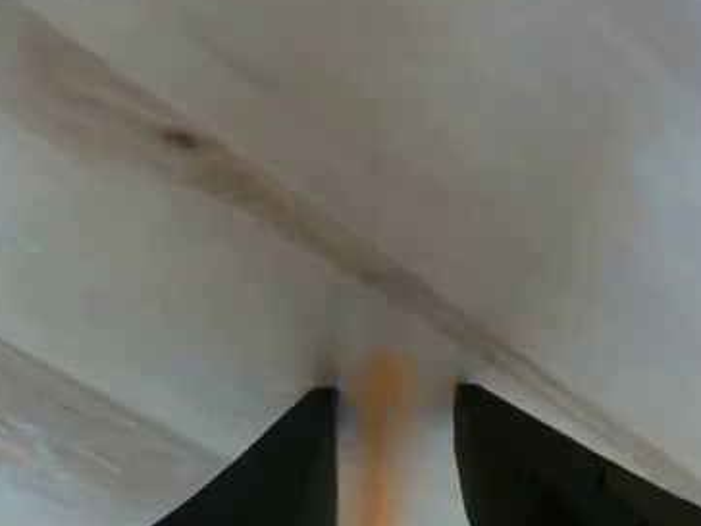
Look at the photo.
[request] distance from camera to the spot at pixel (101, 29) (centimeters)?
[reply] About 7.8 cm
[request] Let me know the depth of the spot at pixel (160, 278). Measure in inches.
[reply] About 3.7 in
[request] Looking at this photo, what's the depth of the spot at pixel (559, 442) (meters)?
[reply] About 0.081 m
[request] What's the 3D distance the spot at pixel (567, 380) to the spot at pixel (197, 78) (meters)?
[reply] About 0.078 m
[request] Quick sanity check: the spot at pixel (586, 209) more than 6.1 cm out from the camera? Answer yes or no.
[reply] Yes
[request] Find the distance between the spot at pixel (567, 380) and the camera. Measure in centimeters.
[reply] About 10.9 cm
